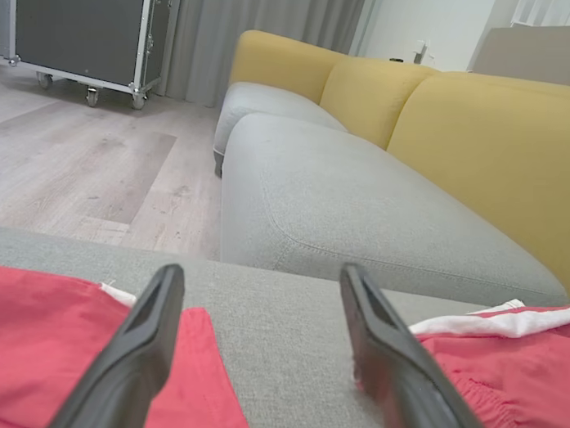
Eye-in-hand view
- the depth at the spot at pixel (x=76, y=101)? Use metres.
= 2.344
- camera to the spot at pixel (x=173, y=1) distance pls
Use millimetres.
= 3102
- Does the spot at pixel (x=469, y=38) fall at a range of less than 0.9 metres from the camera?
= No.
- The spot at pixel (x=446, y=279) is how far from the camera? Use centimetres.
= 61.8
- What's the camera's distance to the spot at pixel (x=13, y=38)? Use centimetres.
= 211.7
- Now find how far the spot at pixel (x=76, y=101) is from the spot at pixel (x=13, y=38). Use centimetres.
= 43.8
